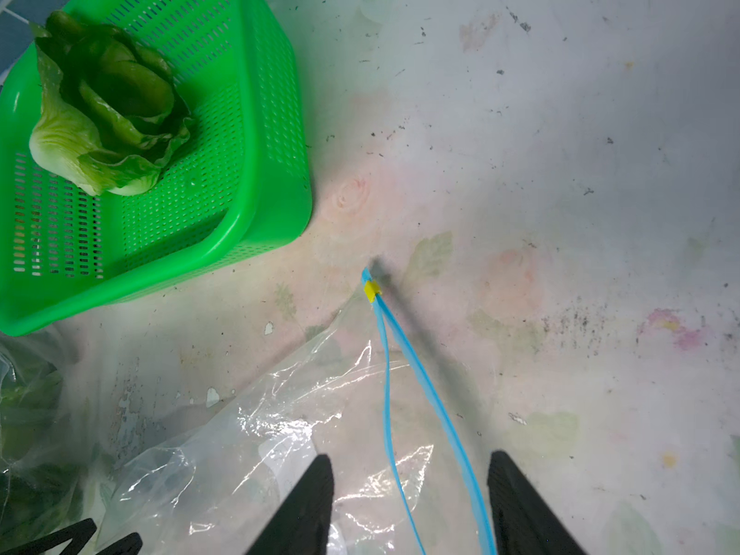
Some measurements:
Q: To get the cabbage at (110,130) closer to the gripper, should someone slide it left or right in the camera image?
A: right
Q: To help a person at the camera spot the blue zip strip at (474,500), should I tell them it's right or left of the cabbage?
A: right
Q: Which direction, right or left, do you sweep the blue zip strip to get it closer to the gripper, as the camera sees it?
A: left
